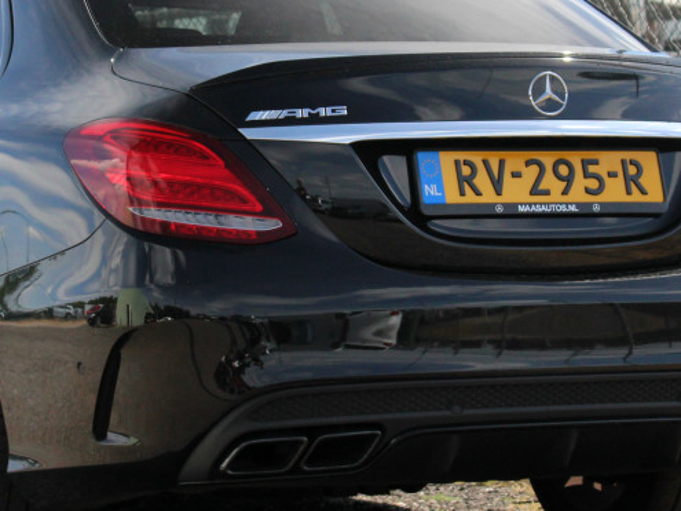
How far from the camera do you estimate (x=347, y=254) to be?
3.91 metres

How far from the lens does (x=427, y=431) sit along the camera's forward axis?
3.97 meters

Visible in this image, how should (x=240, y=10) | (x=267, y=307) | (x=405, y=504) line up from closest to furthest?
(x=267, y=307) → (x=240, y=10) → (x=405, y=504)

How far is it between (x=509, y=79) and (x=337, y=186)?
455 millimetres

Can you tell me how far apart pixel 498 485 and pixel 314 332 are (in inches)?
112

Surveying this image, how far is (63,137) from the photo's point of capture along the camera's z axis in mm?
4135

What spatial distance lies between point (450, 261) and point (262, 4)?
0.93 meters

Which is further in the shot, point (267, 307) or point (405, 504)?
point (405, 504)

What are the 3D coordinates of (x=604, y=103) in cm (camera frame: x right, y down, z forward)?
(53, -30, 415)

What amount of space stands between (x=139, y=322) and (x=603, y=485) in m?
1.81

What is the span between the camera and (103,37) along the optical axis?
14.3 feet

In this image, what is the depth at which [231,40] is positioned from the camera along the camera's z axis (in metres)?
4.38

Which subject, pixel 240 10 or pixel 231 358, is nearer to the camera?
pixel 231 358

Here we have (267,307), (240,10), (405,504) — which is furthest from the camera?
(405,504)

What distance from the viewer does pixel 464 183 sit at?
402 cm

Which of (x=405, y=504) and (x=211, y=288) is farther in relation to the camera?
(x=405, y=504)

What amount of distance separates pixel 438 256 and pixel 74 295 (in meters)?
0.71

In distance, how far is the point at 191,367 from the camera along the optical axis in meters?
3.87

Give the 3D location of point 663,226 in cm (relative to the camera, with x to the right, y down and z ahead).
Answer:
(64, -6, 415)

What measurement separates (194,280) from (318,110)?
1.38 ft

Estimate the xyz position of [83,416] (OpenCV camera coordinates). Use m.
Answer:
(-0.50, 0.32, 4.03)

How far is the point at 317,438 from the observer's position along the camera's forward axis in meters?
3.93

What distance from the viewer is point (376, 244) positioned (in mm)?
3930
